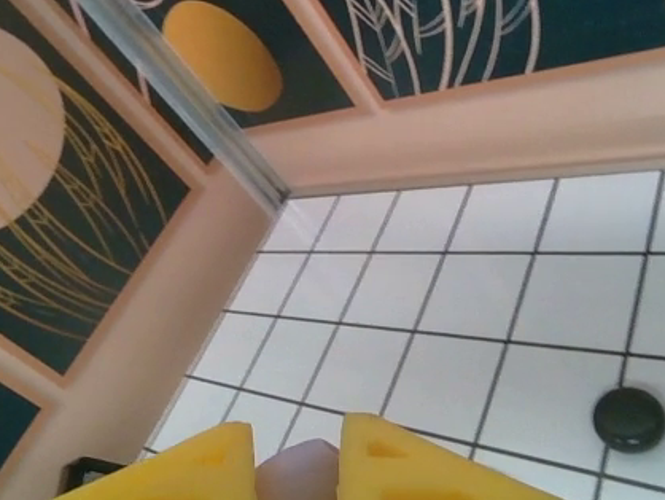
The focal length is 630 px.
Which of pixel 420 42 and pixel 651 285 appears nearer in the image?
pixel 651 285

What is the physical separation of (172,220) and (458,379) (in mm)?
468

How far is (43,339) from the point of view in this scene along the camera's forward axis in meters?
0.732

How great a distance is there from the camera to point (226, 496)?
0.069 meters

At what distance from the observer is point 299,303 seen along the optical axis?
775mm

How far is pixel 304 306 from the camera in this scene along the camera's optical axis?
0.767 meters

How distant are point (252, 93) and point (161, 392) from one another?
0.412 metres

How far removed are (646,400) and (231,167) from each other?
64.3 cm

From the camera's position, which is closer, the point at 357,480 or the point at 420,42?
the point at 357,480

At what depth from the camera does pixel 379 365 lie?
25.51 inches

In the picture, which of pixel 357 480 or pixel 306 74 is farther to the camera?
pixel 306 74

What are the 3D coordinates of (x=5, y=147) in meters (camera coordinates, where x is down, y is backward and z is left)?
(-0.119, -0.696, 0.380)

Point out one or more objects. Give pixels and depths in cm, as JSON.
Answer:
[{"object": "black round case", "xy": [632, 419], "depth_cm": 46.8}]

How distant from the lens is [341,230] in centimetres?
82.5

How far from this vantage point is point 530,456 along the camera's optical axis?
510 millimetres

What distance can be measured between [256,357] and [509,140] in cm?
38.5

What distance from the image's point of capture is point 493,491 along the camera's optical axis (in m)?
0.072

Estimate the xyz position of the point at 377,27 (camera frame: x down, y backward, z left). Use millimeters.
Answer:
(-234, -656, -47)
